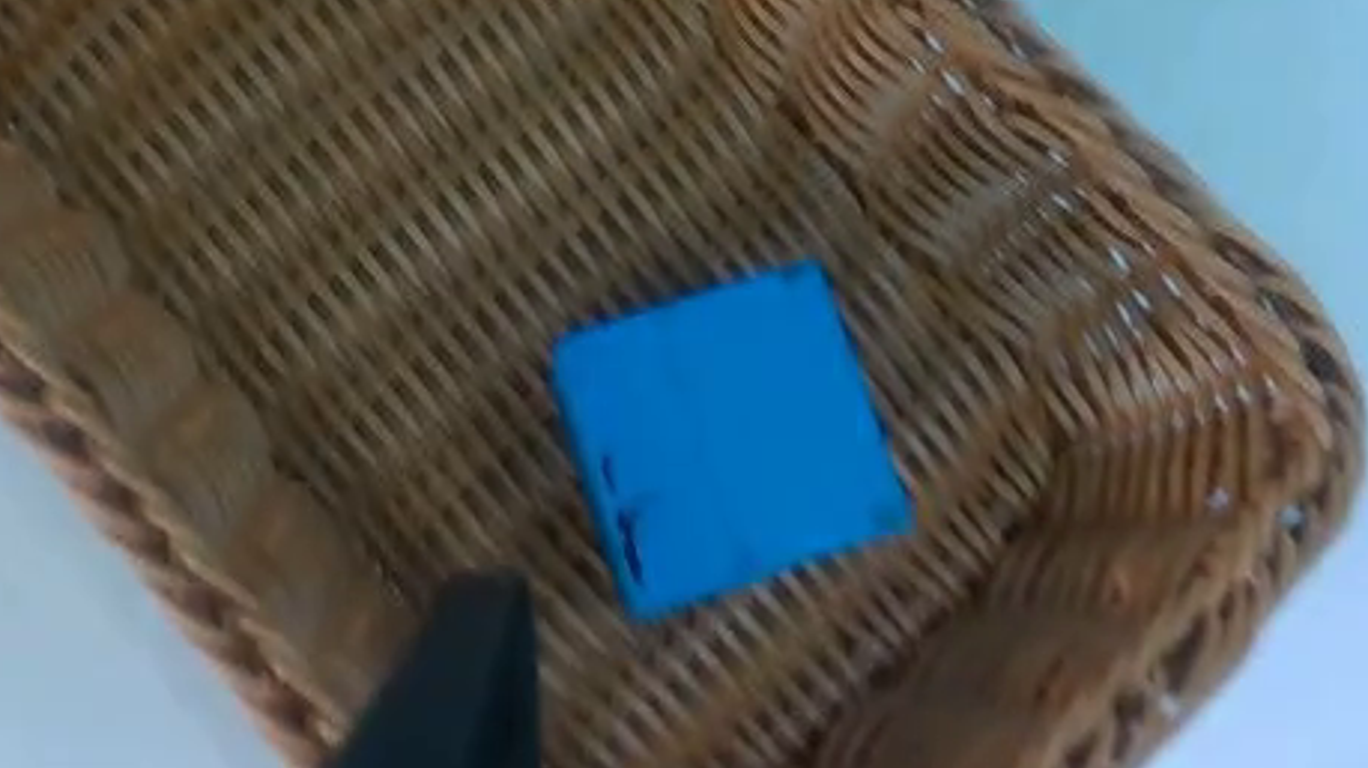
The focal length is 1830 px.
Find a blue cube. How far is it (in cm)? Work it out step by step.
Location: (727, 434)
Edge pixels: (587, 483), (867, 387)
Size in the image = √((867 − 587)² + (483 − 387)²) = 296 px
Physical size ≈ 5.1 cm
Depth = focal length × physical size ÷ size in the image = 1830 × 5.1 ÷ 296 = 31.5 cm
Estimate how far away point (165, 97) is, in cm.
38.3
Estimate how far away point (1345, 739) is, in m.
0.37
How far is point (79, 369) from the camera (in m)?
0.33
